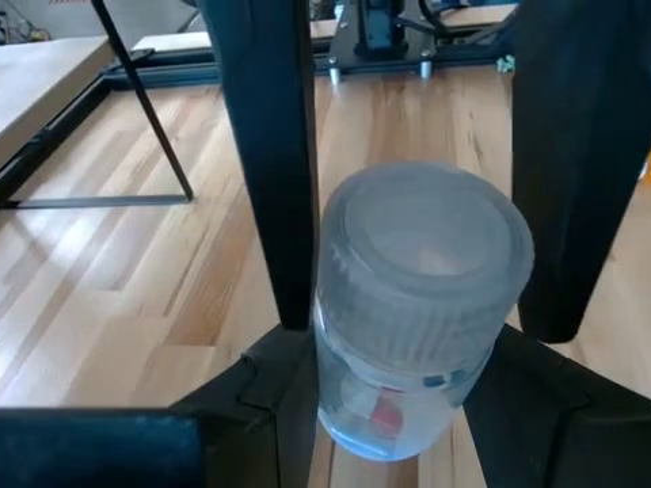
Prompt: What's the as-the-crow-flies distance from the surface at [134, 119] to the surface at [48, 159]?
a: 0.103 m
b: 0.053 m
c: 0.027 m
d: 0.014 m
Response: a

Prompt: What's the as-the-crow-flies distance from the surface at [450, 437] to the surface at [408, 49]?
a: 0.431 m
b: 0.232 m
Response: a

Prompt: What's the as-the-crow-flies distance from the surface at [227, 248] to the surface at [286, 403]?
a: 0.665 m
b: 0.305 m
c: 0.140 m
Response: b

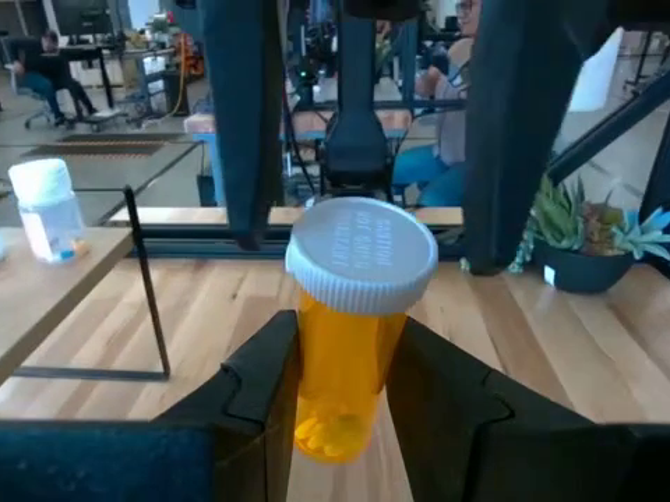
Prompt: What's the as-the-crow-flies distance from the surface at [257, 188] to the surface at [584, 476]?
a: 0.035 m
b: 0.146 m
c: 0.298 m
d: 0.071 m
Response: d

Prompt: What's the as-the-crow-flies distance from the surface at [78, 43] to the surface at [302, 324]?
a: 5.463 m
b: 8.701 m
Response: a

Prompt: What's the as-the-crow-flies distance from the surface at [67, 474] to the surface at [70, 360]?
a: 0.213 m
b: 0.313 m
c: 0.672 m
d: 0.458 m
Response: d

